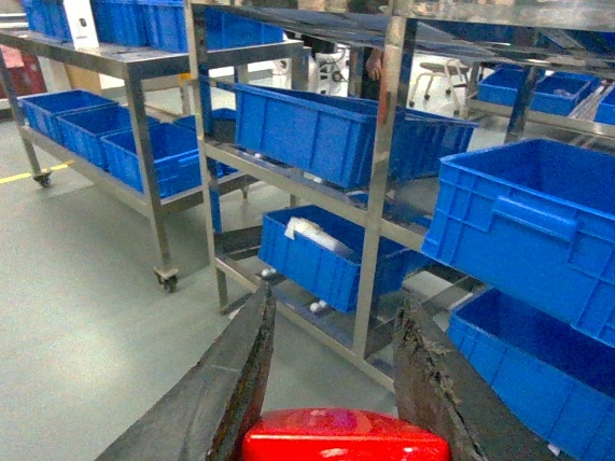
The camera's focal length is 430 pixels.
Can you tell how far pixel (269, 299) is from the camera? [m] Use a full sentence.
In this image, the depth of pixel (269, 299) is roughly 0.097 metres.
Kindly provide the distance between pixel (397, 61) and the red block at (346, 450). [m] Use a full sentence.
distance from pixel (397, 61) to the red block at (346, 450) is roughly 0.784 metres
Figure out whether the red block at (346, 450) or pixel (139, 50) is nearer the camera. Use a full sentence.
Pixel (139, 50) and the red block at (346, 450) differ in depth, and the closer of them is the red block at (346, 450).
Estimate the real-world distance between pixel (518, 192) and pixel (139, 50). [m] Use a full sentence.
Pixel (518, 192) and pixel (139, 50) sit about 1.523 metres from each other.
